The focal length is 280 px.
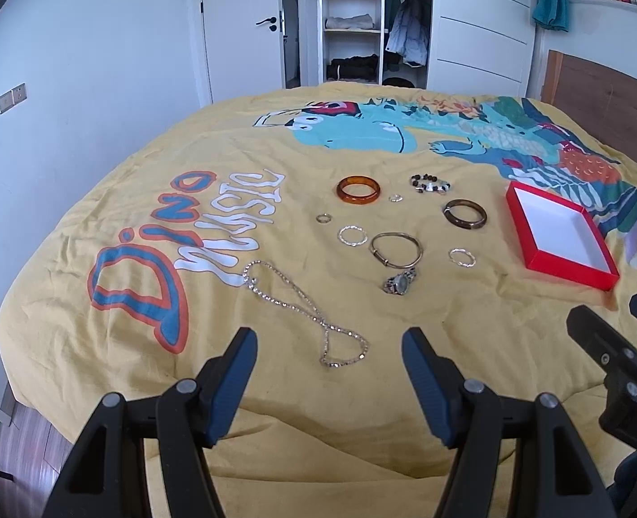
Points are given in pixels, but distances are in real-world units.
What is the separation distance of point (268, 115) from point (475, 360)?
0.902m

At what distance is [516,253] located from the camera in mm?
341

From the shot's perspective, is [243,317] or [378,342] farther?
[243,317]

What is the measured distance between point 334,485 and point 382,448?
0.056 m

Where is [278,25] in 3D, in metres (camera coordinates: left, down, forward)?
(0.291, -1.583, 1.367)

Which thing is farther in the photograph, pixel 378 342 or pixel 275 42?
pixel 275 42

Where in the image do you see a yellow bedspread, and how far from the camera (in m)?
[289, 428], 0.192 m

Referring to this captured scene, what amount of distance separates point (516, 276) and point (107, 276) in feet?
1.916

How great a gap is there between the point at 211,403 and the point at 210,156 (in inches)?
25.04

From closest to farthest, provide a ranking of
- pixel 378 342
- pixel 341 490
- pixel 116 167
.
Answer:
1. pixel 341 490
2. pixel 378 342
3. pixel 116 167

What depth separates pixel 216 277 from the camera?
313mm

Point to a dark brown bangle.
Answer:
(465, 213)

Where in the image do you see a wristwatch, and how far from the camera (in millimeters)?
(401,281), 312 millimeters

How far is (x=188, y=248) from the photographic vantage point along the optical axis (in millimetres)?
345

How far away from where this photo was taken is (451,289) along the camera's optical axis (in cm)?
30.3

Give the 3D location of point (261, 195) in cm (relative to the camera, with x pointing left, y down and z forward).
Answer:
(9.7, -10.7, 45.3)

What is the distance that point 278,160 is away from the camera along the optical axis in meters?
0.547

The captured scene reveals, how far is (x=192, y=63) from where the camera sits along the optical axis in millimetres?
1785

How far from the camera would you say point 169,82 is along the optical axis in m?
1.613

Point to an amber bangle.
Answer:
[358, 189]

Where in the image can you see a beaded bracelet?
(429, 184)

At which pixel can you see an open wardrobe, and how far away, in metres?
[369,24], 1.237 metres

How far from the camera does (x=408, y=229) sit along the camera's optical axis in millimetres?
390
